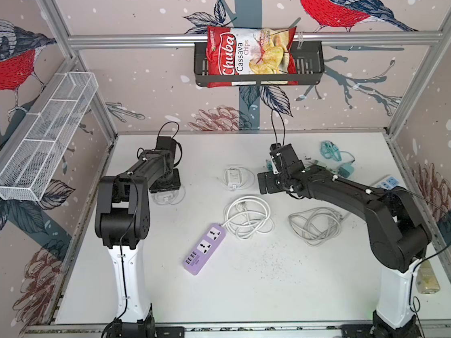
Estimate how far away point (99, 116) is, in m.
1.189
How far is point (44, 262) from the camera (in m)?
0.848
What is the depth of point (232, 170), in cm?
108.8
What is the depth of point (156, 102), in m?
1.184
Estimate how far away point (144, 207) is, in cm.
59.3
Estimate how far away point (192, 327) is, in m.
0.778
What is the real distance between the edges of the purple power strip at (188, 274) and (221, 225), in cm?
17.2
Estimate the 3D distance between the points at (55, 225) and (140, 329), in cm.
46.8
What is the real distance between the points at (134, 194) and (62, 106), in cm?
49.8
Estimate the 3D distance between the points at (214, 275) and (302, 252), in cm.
27.7
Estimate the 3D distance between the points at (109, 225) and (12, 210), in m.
0.355
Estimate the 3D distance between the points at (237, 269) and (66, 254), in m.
0.563
